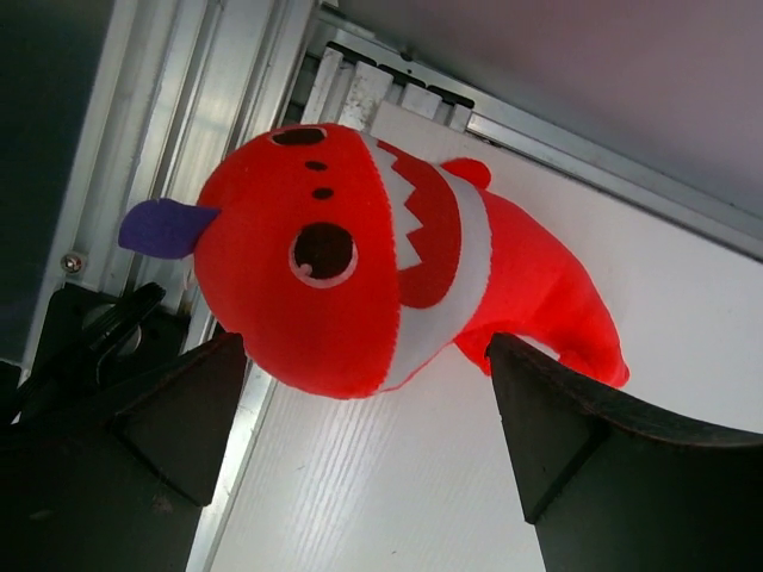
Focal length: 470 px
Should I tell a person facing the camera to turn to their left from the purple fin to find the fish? yes
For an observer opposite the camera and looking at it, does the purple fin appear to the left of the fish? no
